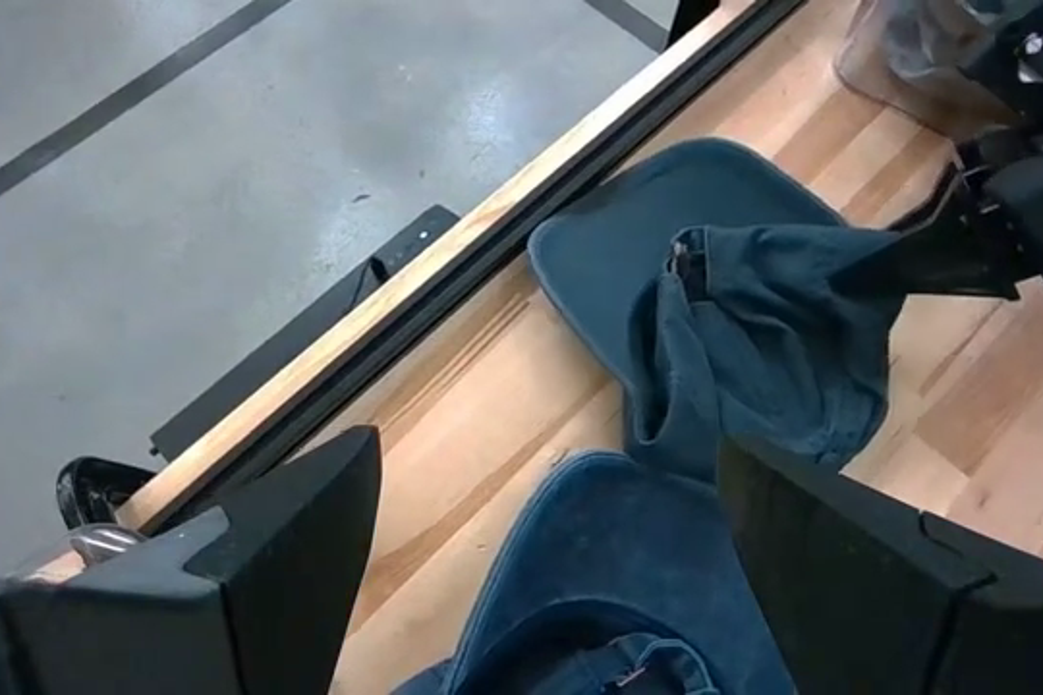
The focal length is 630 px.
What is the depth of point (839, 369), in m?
0.353
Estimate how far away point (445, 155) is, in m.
1.465
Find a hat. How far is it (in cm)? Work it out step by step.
Location: (686, 261)
Endpoints: (617, 377), (889, 238)
Size in the image = √((889 - 617)² + (377 - 238)²) = 305 px
True size ≈ 16.4 cm
Depth = focal length × true size / size in the image = 630 × 16.4 / 305 = 33.9 cm
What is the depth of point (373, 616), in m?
0.326
